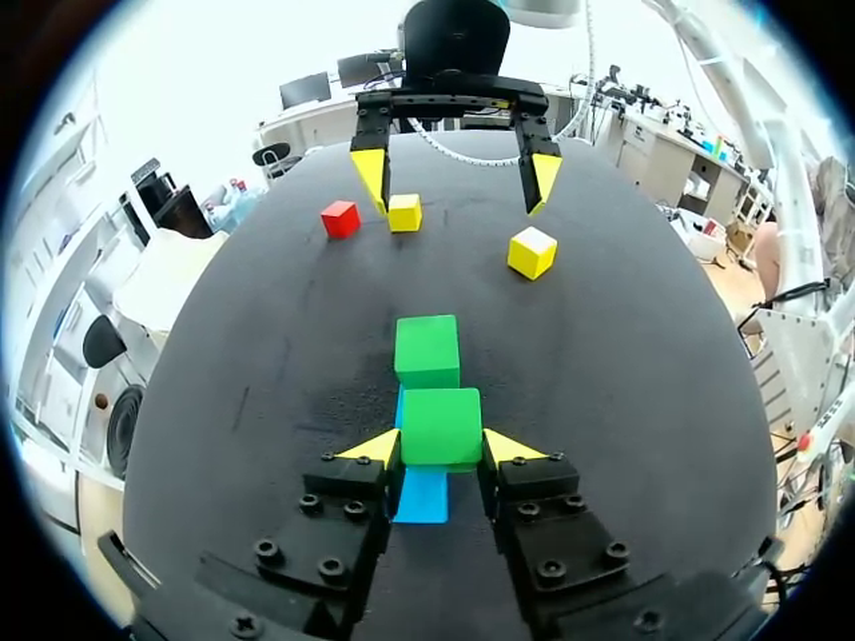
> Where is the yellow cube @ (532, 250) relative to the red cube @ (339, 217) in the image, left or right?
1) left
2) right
2
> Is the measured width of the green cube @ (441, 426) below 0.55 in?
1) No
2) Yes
1
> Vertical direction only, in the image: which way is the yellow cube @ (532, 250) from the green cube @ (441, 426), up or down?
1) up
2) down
1
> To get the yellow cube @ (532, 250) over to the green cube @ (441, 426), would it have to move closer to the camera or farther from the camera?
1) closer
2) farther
1
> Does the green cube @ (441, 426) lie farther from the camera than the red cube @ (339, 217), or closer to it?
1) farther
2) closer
2
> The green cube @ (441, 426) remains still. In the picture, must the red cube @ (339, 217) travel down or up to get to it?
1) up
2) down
2
